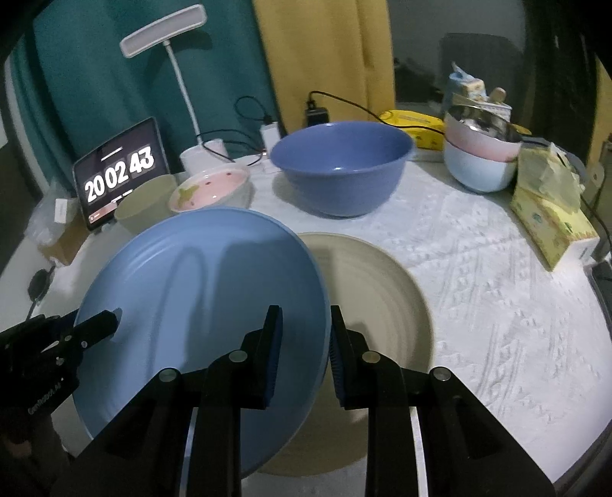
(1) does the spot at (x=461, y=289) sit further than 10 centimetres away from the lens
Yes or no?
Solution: yes
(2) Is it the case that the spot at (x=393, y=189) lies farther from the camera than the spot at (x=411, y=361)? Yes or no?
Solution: yes
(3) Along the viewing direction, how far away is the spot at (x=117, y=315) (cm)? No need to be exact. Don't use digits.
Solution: fourteen centimetres
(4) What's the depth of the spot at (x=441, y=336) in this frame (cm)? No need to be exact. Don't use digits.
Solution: sixteen centimetres
